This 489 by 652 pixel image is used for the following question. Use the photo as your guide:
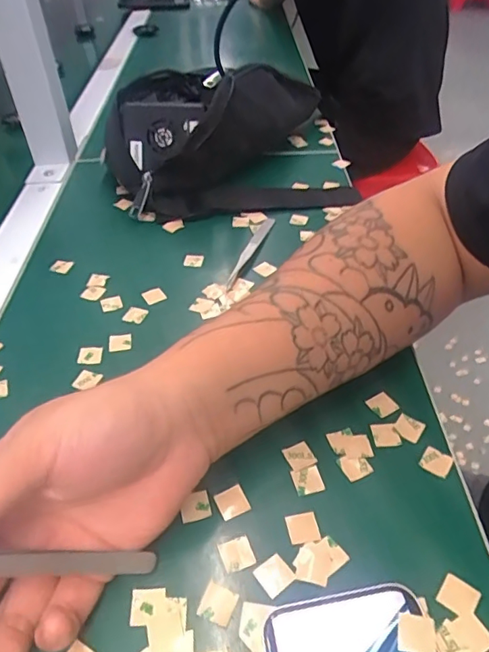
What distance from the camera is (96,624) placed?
22.8 centimetres

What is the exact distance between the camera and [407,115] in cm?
110.2

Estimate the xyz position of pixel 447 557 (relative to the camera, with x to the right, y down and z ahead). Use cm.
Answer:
(9.7, 11.1, 24.7)

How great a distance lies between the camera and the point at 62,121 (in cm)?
66.4

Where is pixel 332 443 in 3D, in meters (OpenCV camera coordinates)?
(0.051, 0.068, 0.296)

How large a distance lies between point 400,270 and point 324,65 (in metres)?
0.936

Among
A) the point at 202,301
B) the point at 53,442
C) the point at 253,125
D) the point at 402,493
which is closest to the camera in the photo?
the point at 53,442

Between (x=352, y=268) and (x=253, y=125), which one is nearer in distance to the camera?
(x=352, y=268)

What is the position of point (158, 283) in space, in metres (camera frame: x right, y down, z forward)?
(-0.069, -0.034, 0.411)

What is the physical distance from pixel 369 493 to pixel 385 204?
0.179 meters

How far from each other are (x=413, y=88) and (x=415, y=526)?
42.57 inches

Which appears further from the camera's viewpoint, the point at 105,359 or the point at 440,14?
the point at 440,14

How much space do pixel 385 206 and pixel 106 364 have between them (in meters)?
0.212

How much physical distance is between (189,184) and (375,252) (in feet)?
0.828

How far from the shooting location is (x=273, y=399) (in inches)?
10.55

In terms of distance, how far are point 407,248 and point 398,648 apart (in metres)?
0.210

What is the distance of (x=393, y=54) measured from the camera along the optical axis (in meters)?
1.055

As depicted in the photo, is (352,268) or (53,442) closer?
(53,442)

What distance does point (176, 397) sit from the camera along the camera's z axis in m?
0.230

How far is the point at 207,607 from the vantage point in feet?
0.766

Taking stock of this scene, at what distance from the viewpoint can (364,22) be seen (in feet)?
3.529

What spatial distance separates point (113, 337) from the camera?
1.202ft

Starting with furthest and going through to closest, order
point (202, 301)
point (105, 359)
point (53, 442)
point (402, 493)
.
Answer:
point (202, 301) → point (105, 359) → point (402, 493) → point (53, 442)
